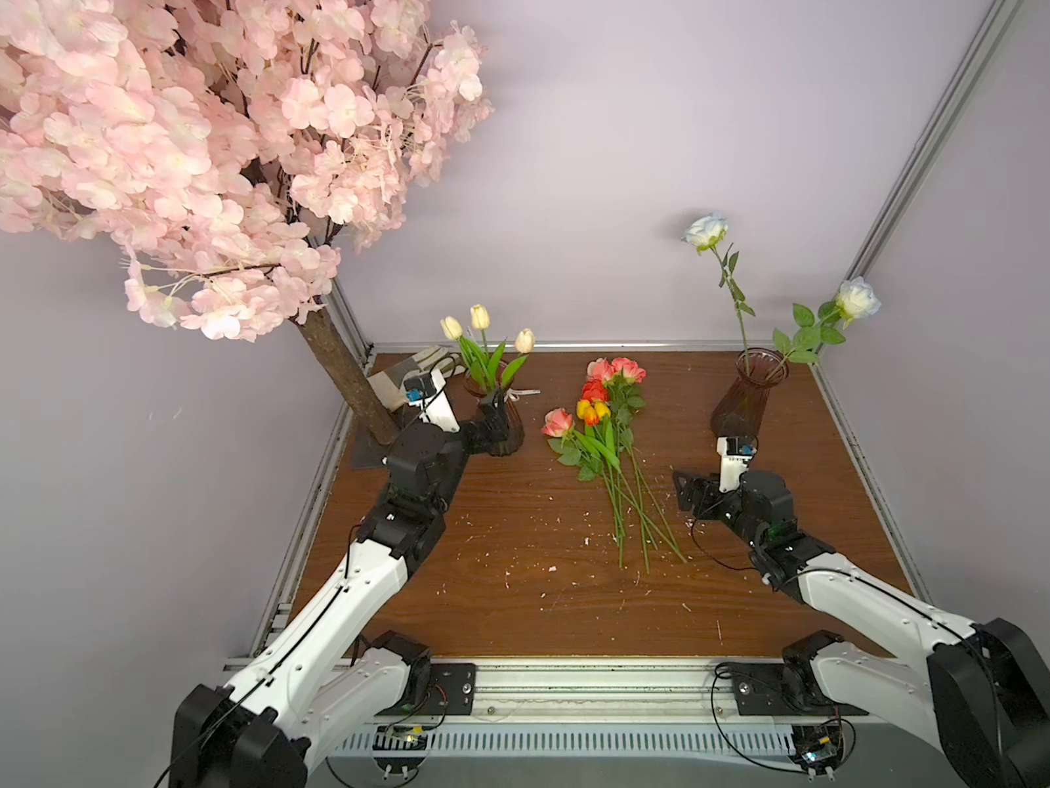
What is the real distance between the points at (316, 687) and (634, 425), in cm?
77.8
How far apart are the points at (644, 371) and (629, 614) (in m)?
0.539
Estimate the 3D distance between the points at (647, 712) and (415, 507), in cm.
49.9
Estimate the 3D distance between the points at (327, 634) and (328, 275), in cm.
39.9
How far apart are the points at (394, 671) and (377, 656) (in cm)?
3.4
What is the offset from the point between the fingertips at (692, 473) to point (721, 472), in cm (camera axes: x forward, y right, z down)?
-9.7, 2.0, -1.9
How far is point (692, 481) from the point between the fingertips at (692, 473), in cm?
10.2
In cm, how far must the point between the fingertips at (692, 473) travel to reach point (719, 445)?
10.2
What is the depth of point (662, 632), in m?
0.807
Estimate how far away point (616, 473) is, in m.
0.980
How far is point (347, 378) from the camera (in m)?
0.878
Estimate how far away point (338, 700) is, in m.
0.530
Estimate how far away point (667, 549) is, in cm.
88.4
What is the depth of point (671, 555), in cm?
88.5
